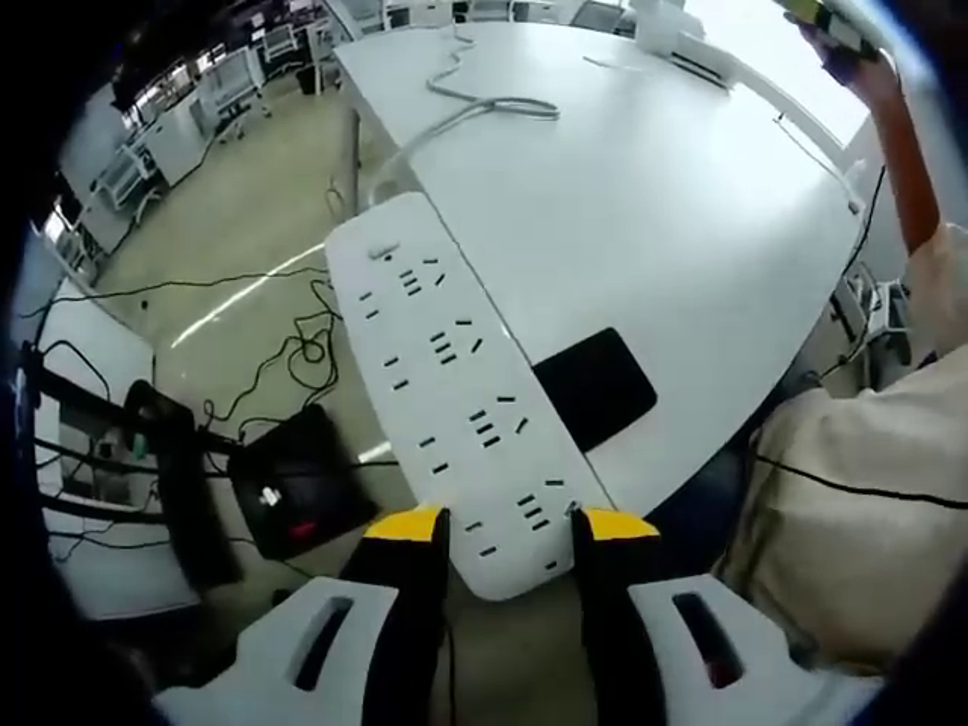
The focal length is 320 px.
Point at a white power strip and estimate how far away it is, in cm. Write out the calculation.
Position in the image: (486, 449)
Edges: (388, 436), (524, 356)
Apparent size = sqrt((524 - 388)^2 + (436 - 356)^2) = 158 px
Real size ≈ 7.1 cm
Distance = focal length * real size / apparent size = 320 * 7.1 / 158 = 14.4 cm
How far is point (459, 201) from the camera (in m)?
0.196
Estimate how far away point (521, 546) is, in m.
0.117
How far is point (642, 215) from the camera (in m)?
0.209
